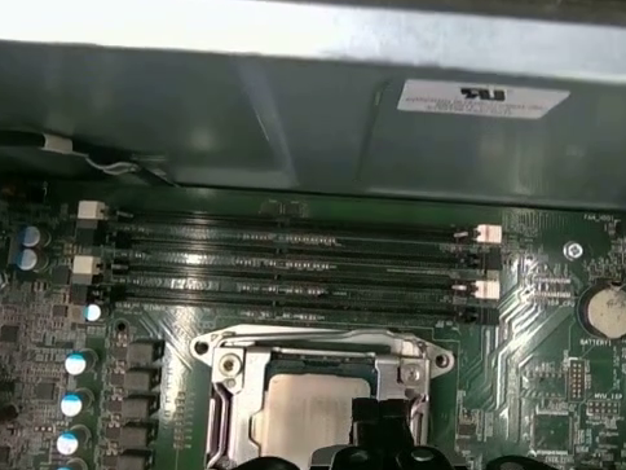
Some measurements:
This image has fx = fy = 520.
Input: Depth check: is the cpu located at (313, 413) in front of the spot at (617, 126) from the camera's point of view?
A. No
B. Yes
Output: A.
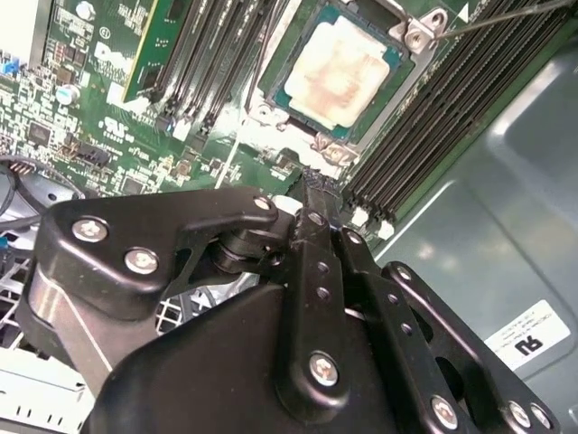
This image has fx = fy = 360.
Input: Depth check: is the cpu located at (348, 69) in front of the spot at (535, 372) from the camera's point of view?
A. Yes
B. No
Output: B.
